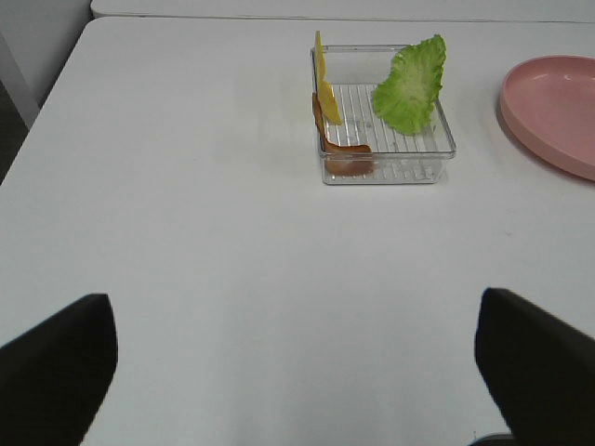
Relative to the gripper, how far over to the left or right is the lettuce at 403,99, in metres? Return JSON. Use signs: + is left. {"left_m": -0.127}
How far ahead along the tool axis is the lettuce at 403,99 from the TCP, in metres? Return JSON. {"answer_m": 0.417}
